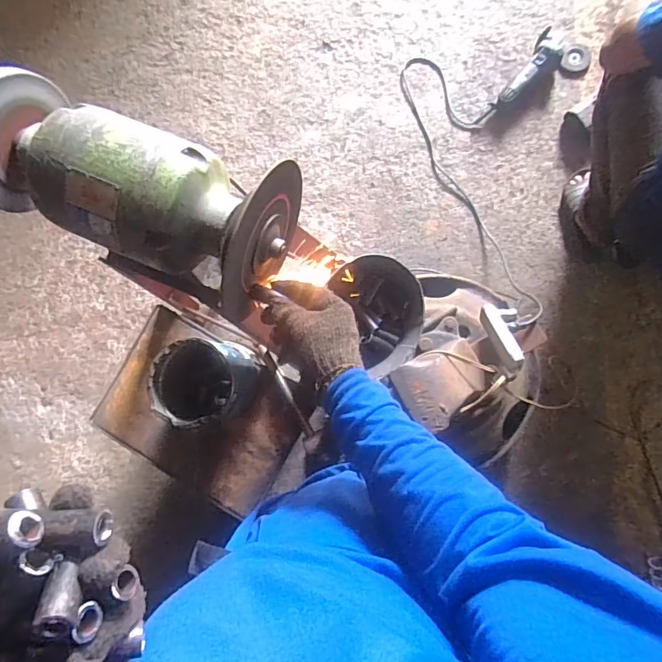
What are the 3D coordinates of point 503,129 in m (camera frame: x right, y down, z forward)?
(0.543, -0.635, 1.455)

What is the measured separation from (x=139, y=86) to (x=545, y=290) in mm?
1509

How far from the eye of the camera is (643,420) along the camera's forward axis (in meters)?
1.349

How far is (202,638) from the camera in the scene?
0.329m

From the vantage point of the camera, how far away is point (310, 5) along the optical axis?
5.142 ft

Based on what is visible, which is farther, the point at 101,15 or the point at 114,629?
the point at 101,15

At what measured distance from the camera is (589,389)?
136.2 cm

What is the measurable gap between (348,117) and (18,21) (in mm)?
1301

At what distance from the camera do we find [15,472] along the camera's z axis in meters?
1.451

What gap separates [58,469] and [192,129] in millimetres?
1166

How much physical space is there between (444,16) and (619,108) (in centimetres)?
71.9

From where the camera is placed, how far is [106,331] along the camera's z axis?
149.1cm

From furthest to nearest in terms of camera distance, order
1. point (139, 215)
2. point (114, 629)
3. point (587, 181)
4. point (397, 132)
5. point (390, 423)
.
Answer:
point (397, 132)
point (587, 181)
point (139, 215)
point (390, 423)
point (114, 629)

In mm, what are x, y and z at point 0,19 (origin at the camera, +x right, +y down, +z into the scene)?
(-1219, -1151, 1710)

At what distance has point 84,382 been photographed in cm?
148.6

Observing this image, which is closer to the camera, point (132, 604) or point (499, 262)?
point (132, 604)

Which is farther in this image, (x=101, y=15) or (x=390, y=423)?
(x=101, y=15)

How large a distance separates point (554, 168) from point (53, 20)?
183.8 centimetres

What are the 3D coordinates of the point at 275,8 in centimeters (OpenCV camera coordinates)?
(-18.9, -110.9, 159.0)

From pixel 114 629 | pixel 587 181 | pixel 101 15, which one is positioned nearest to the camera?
pixel 114 629

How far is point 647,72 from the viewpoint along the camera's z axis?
1.030 meters

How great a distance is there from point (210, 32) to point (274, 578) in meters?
1.776

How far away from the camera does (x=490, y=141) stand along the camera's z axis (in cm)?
145.5
